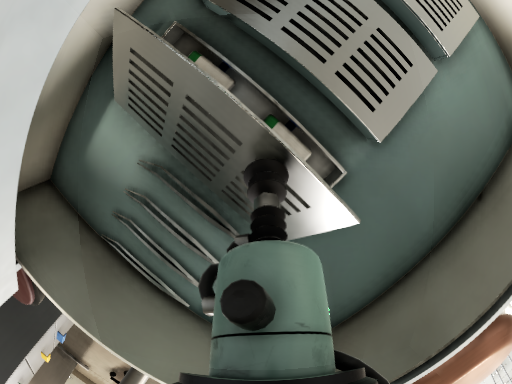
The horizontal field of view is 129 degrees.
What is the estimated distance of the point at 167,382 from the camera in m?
0.169

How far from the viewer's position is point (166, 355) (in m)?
0.197

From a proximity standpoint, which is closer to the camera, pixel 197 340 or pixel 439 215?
pixel 439 215

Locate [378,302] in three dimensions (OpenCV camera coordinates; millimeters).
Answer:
(160, 145, 243)

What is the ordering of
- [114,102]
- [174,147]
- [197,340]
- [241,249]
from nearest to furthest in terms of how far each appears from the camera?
[241,249]
[174,147]
[114,102]
[197,340]

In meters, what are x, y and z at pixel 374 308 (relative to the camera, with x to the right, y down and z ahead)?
(0.154, 0.152, 0.241)

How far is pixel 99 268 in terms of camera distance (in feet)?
0.718

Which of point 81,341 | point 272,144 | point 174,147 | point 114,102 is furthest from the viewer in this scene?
point 81,341

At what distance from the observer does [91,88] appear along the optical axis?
19.2cm

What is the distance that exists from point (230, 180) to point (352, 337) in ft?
0.830

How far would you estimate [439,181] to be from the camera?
19.6 centimetres

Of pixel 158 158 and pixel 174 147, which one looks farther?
pixel 158 158

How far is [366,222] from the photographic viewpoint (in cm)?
21.7

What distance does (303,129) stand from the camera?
0.565ft

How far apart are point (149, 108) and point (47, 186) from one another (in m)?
0.231

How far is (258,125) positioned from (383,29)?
0.150 meters

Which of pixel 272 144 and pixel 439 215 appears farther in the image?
pixel 439 215

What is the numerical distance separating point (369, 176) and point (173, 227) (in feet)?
0.691

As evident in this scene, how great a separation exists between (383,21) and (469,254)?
0.838 feet

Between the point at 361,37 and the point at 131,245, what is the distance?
1.072 feet

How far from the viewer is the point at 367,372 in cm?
4.8

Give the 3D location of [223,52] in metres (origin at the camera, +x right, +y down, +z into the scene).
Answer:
(-0.029, -0.126, 0.177)

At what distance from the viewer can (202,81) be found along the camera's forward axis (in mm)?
104
